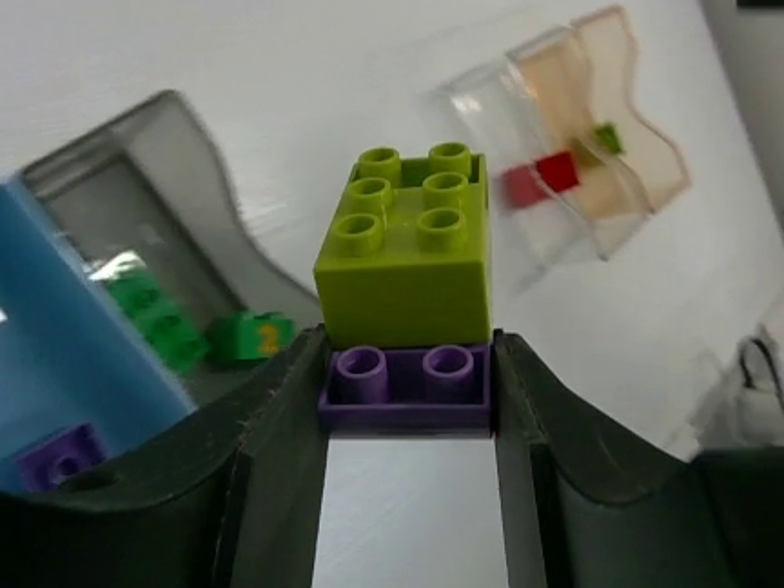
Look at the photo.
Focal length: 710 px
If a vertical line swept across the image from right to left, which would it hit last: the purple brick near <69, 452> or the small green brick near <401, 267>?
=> The purple brick.
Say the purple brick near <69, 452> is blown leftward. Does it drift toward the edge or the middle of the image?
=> The edge.
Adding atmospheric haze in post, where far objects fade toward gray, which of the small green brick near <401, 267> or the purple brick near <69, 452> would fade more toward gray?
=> The purple brick.
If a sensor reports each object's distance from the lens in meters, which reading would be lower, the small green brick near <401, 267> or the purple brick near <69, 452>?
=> The small green brick.
